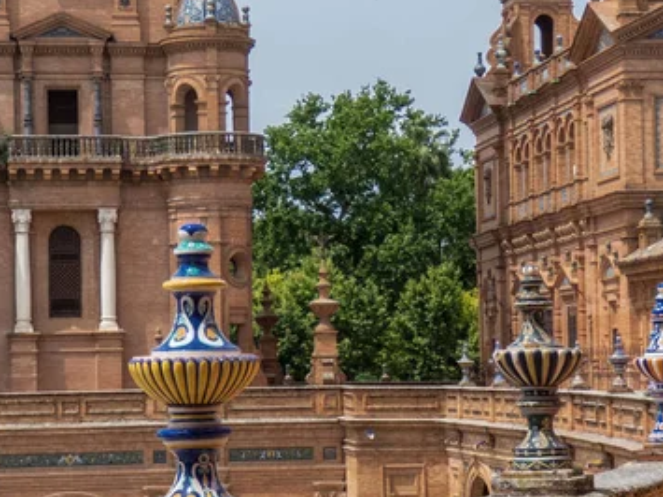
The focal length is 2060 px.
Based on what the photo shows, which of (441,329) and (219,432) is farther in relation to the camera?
(441,329)

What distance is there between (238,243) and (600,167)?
1506cm

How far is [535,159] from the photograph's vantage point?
239ft

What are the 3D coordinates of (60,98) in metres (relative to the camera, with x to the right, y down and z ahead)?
(-7.20, -4.00, 54.51)

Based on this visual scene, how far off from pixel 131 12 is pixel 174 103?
9.41 ft

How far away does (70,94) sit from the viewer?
179 feet

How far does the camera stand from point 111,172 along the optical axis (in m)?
53.6

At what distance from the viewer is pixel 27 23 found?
5413 centimetres

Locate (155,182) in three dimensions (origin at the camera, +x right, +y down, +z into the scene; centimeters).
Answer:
(-464, -175, 5419)

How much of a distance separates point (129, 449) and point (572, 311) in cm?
2382

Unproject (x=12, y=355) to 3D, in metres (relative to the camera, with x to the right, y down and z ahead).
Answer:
(-8.27, 2.78, 53.03)

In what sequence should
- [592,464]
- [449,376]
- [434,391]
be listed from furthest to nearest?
[449,376] > [434,391] > [592,464]

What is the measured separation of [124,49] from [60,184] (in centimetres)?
403

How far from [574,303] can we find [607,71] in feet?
27.0

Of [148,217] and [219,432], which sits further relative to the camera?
[148,217]

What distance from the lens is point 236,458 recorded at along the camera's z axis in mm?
47631

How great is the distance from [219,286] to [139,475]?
121ft

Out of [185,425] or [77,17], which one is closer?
[185,425]

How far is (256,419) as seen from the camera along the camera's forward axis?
156 feet

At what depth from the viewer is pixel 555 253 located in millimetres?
69138

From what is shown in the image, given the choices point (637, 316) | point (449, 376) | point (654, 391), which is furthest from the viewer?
point (449, 376)

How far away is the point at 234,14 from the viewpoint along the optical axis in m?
54.1

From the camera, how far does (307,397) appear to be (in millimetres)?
48238
